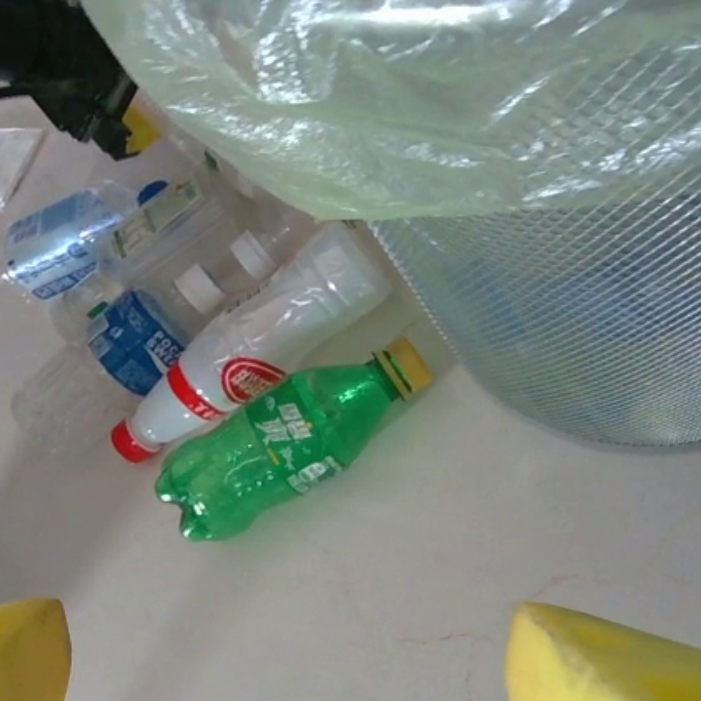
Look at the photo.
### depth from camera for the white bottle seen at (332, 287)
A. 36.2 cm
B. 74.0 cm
A. 36.2 cm

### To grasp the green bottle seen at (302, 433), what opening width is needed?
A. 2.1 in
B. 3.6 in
A. 2.1 in

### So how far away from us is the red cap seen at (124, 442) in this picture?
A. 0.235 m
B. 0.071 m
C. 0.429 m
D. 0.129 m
C. 0.429 m

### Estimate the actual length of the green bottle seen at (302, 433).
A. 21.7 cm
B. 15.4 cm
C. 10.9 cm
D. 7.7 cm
B. 15.4 cm

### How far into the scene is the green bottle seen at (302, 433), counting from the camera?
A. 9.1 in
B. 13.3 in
B. 13.3 in

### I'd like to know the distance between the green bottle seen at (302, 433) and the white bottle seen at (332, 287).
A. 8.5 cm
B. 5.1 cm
A. 8.5 cm

